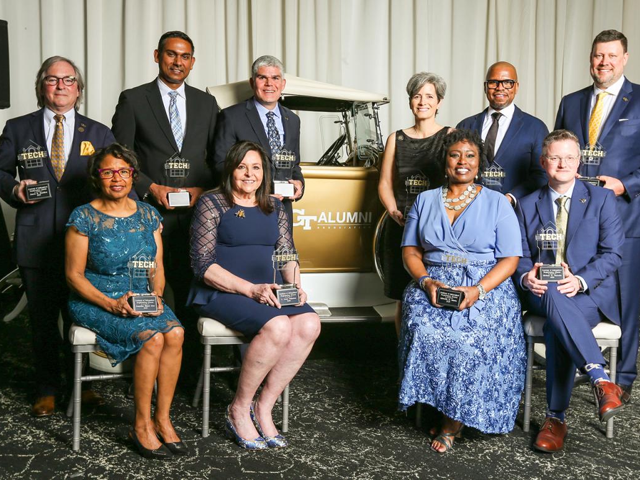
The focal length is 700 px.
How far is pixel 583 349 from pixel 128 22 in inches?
177

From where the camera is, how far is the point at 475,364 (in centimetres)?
268

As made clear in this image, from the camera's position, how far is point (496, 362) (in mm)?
2721

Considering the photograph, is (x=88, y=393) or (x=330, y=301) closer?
(x=88, y=393)

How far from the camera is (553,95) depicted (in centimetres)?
722

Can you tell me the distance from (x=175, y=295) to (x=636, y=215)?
2256 mm

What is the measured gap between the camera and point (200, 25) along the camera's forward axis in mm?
5965

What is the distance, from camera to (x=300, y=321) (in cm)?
276

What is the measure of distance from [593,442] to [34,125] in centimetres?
268

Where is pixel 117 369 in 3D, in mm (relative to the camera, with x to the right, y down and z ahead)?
(-886, 565, 3066)

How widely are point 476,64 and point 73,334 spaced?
536 cm

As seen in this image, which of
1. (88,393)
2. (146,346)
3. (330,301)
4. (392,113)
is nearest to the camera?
(146,346)

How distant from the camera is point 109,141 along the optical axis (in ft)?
10.1

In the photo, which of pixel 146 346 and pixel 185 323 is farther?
pixel 185 323

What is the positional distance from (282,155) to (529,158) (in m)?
1.19

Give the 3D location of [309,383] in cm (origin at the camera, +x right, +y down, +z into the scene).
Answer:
(-5, 73, 357)

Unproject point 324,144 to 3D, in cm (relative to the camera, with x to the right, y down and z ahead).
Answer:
(3, -64, 464)

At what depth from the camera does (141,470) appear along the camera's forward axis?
2.54m

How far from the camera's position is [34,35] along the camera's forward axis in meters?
5.58

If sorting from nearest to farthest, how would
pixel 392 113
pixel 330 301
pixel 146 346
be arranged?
pixel 146 346, pixel 330 301, pixel 392 113

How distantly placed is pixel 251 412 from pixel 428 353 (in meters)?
0.76

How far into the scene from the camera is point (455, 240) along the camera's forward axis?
9.49 feet
